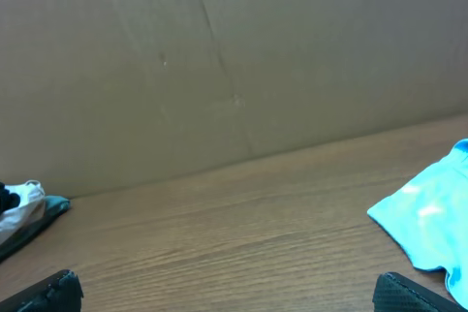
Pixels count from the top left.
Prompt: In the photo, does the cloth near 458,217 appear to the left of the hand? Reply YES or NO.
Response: NO

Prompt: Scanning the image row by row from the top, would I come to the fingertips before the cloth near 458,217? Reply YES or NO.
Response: NO.

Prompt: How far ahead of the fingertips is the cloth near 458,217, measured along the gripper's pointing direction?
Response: Looking down the gripper's axis, the fingertips are behind the cloth near 458,217 by 21.6 centimeters.

